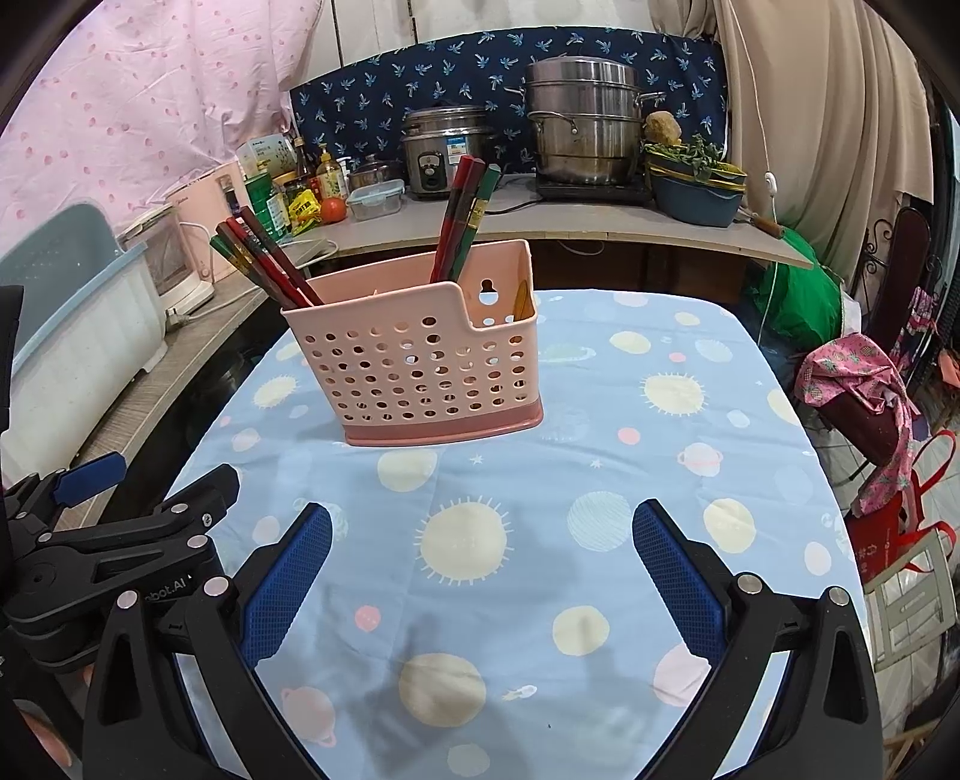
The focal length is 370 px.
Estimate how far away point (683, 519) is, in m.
0.233
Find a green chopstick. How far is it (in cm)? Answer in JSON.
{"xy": [491, 177], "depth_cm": 17.7}
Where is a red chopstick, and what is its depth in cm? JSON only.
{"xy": [264, 261], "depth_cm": 21.6}
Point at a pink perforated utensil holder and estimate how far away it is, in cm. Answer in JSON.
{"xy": [411, 361], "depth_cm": 26.9}
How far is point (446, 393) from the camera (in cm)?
29.0
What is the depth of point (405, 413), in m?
0.307
